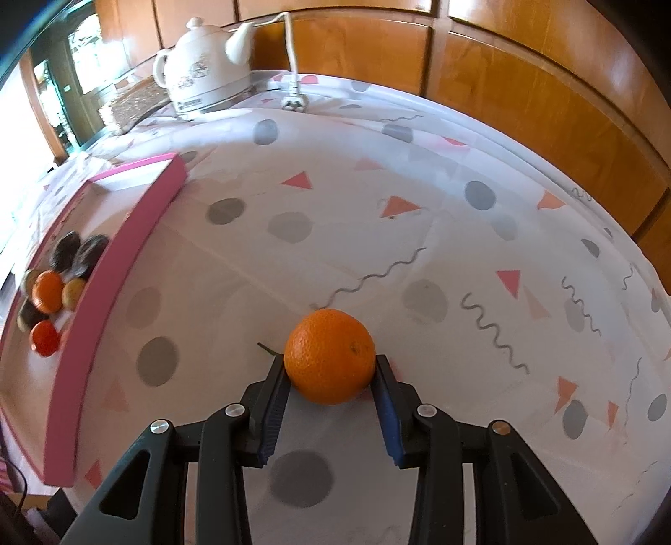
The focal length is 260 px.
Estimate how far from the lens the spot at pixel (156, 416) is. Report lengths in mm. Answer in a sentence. I'd say 107 mm.
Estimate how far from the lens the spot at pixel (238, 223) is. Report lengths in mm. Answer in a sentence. I'd say 173 mm.
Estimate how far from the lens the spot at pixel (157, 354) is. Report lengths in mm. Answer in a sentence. I'd say 125 mm.
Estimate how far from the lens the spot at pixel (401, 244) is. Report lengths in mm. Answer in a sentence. I'd say 169 mm.
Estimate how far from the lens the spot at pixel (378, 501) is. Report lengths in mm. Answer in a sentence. I'd say 93 mm.
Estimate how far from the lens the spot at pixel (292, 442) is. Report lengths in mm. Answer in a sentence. I'd say 108 mm.
